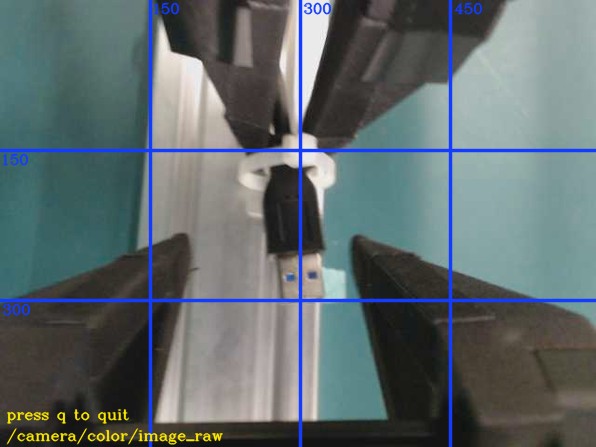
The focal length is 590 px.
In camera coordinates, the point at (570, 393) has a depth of 72 mm.
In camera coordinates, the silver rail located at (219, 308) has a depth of 191 mm.
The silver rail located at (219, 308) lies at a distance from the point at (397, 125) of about 99 mm.
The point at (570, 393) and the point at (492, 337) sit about 14 mm from each other.
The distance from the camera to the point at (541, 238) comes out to 221 mm.
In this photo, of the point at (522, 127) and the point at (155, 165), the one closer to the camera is the point at (155, 165).
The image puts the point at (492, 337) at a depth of 83 mm.
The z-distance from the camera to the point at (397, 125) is 229 mm.
